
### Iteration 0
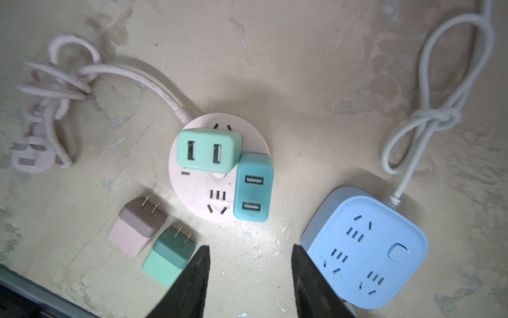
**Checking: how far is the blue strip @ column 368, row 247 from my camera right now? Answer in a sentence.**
It's about 17.1 centimeters away.

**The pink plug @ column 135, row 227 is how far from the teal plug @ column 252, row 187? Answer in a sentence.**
That's roughly 14.7 centimeters.


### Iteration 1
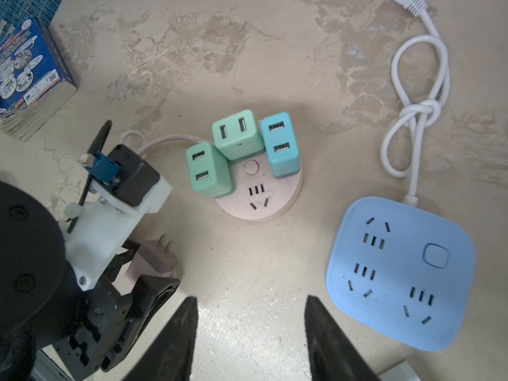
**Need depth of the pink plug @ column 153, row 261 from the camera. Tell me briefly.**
Around 24.7 centimeters.

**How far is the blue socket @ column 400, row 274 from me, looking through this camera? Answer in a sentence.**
It's about 18.4 centimeters away.


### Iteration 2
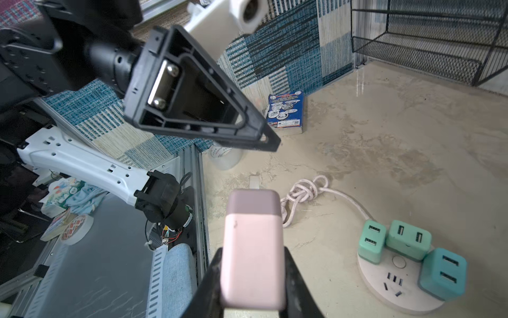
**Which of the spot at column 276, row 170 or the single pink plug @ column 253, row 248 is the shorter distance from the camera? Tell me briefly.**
Going with the single pink plug @ column 253, row 248.

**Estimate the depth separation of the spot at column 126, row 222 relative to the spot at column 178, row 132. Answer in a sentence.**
The spot at column 126, row 222 is farther by 42.9 centimeters.

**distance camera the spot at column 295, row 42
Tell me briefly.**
Roughly 61.3 centimeters from the viewpoint.


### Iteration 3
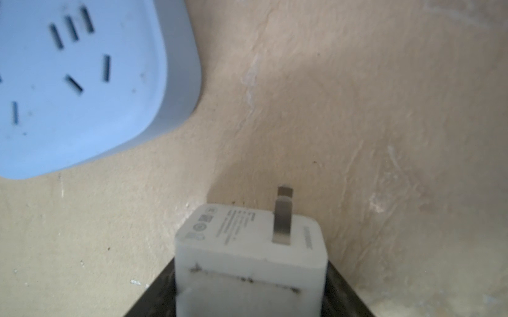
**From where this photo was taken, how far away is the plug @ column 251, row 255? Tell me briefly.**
About 6.7 centimeters from the camera.

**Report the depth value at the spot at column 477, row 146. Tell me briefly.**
Estimated at 7.9 centimeters.

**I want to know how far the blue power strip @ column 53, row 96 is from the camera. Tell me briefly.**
Close to 6.7 centimeters.

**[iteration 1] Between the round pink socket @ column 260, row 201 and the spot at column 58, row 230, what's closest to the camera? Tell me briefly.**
Going with the spot at column 58, row 230.

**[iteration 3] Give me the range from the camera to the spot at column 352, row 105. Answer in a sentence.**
The camera is 8.2 centimeters from the spot at column 352, row 105.

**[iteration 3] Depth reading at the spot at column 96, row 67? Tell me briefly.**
Somewhere near 6.2 centimeters.

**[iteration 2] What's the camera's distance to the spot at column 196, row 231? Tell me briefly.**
Maybe 44.1 centimeters.

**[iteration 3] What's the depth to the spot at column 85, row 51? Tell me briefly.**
Somewhere near 6.2 centimeters.

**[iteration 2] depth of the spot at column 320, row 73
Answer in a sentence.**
The camera is 70.5 centimeters from the spot at column 320, row 73.

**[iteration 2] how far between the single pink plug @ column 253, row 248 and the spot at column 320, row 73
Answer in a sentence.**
It comes to 76.8 centimeters.

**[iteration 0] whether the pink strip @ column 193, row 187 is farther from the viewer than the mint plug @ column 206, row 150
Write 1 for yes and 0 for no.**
1

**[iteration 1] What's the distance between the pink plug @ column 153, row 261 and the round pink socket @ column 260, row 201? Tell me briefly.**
Around 13.3 centimeters.

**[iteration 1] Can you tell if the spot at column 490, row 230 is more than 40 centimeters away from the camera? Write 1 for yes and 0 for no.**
0

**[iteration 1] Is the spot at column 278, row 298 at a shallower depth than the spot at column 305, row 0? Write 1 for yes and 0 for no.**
1

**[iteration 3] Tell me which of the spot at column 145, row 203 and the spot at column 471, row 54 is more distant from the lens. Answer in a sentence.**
The spot at column 145, row 203 is deeper.

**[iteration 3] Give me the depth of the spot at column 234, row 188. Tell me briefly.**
Close to 9.6 centimeters.

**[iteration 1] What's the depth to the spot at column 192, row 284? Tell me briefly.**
Around 25.9 centimeters.

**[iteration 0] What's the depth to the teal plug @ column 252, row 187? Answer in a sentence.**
The depth is 12.3 centimeters.

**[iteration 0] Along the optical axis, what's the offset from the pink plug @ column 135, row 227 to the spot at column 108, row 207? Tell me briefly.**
Something like 2.9 centimeters.

